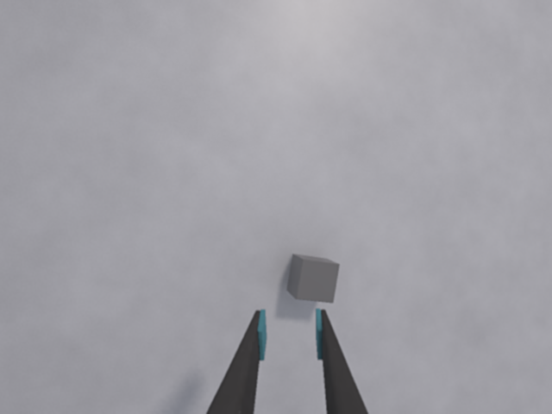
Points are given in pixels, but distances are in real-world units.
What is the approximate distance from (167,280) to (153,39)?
6.06 inches

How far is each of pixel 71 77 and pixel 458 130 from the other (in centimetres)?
27.3

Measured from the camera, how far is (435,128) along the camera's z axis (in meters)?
0.281

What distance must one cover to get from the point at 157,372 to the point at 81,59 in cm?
20.0

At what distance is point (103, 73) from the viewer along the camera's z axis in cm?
23.3

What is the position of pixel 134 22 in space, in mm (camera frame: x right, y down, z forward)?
(-88, -115, 236)

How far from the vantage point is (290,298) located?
10.17 inches

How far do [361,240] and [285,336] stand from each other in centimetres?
8.8

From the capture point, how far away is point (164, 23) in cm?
24.0

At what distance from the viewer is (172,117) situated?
24.1 cm

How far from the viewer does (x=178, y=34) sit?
0.241m

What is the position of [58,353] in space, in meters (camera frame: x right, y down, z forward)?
(-0.131, 0.088, 0.229)

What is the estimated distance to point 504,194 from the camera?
0.966ft

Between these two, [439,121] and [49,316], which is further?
[439,121]

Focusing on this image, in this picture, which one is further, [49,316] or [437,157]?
[437,157]

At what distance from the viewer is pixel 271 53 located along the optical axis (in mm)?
254
